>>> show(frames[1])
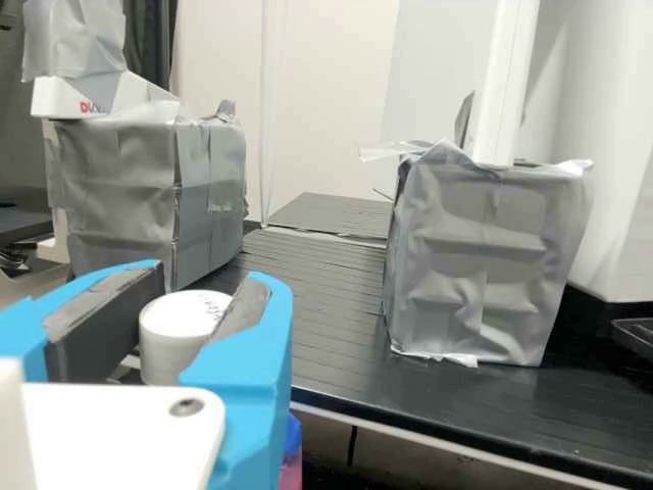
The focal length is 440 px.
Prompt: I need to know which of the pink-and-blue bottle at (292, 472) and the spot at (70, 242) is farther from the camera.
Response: The spot at (70, 242)

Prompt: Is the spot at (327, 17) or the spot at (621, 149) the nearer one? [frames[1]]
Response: The spot at (621, 149)

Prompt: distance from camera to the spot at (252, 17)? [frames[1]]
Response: Around 1.09 m

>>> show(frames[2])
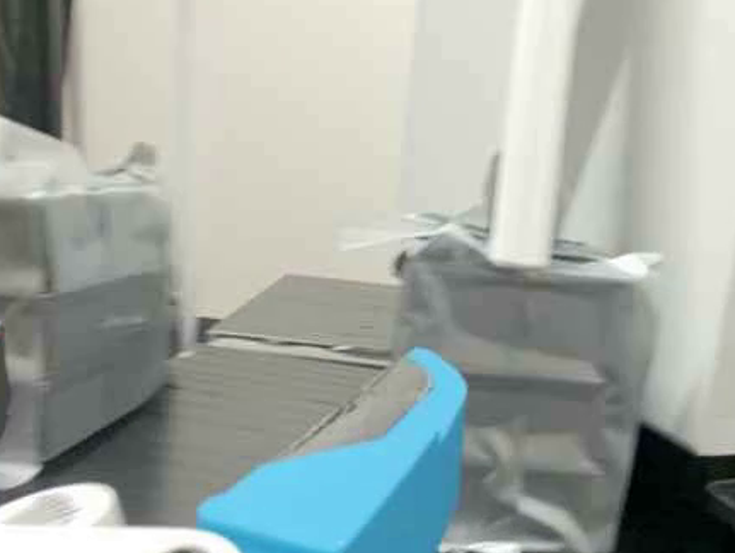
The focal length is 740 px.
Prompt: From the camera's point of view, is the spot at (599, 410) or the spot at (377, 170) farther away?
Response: The spot at (377, 170)

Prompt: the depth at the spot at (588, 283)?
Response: Around 0.26 m

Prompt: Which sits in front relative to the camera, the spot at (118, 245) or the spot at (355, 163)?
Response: The spot at (118, 245)

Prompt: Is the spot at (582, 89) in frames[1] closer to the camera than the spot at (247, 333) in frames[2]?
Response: Yep

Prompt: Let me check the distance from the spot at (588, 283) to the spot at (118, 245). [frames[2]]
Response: Around 0.21 m

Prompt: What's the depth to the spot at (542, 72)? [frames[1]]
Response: Around 0.30 m

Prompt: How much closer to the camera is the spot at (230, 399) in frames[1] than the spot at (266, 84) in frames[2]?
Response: 1.08 m

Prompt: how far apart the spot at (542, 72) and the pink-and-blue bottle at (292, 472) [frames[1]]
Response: Around 0.28 m

